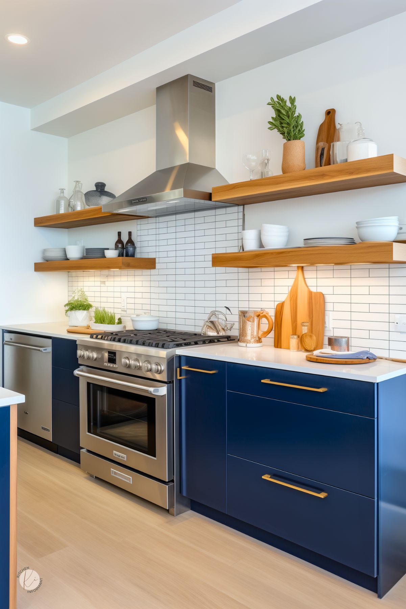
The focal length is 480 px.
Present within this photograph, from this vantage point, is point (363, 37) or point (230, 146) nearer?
point (363, 37)

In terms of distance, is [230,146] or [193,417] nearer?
[193,417]

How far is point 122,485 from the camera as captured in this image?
310 centimetres

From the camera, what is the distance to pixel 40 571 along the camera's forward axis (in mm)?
2260

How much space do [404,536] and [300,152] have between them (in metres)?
2.02

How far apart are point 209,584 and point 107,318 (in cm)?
230

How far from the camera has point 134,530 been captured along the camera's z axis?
8.70 feet

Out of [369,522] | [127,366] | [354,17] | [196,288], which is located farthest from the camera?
[196,288]

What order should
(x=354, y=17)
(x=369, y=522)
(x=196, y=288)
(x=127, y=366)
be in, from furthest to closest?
(x=196, y=288)
(x=127, y=366)
(x=354, y=17)
(x=369, y=522)

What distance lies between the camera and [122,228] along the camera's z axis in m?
4.32

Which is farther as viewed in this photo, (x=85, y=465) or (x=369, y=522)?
(x=85, y=465)

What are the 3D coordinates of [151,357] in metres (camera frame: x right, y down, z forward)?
(-0.30, 0.32, 2.86)

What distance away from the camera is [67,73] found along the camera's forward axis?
376 cm

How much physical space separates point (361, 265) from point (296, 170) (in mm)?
639

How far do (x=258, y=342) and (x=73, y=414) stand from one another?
157cm

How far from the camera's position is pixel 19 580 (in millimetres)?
2201

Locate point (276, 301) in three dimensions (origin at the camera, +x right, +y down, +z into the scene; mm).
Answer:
(474, -22, 3088)

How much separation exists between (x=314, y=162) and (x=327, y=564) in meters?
2.12

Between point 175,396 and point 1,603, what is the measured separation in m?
1.34

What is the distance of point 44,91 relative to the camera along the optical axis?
13.5 feet

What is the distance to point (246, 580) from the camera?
219 centimetres

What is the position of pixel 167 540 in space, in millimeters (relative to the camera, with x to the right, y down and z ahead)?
(-190, 1247, 2541)

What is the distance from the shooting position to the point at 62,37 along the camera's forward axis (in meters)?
3.21
